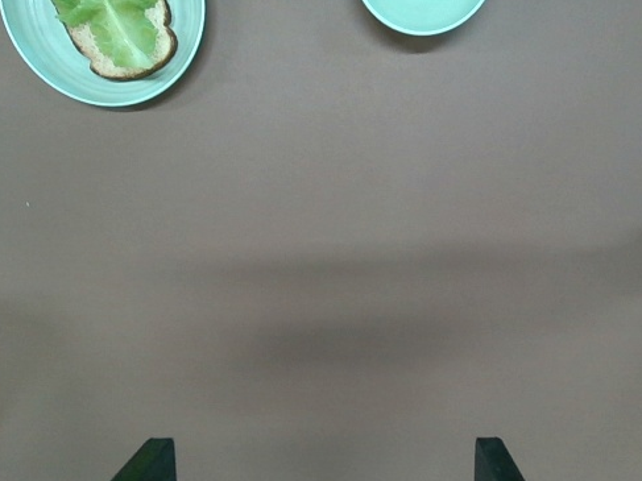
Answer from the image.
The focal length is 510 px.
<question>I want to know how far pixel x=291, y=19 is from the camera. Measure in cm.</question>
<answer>I'd say 53 cm.</answer>
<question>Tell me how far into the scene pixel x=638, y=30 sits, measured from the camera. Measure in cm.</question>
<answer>Depth: 51 cm.</answer>
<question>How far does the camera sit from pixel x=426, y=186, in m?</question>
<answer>Looks like 0.56 m.</answer>
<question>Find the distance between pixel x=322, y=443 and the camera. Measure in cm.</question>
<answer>Approximately 63 cm.</answer>
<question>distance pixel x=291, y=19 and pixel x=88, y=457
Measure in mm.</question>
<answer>Around 576 mm, point to point.</answer>
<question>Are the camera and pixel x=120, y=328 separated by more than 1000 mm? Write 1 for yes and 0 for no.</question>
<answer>0</answer>
